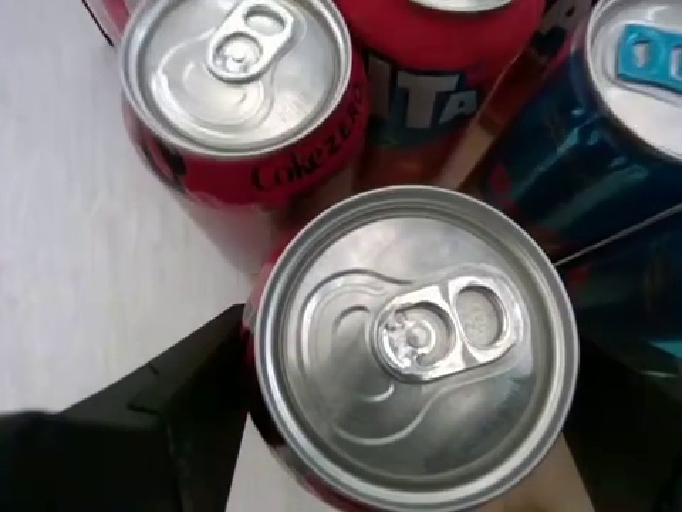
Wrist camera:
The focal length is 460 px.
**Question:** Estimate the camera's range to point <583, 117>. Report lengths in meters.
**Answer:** 0.107 meters

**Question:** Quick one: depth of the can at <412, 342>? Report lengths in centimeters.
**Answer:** 8.3 centimeters

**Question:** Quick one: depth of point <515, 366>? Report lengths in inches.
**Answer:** 3.3 inches

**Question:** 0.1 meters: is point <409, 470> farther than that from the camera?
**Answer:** nope

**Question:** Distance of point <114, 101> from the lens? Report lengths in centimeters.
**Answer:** 29.4 centimeters

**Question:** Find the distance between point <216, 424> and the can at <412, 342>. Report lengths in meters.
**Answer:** 0.036 meters

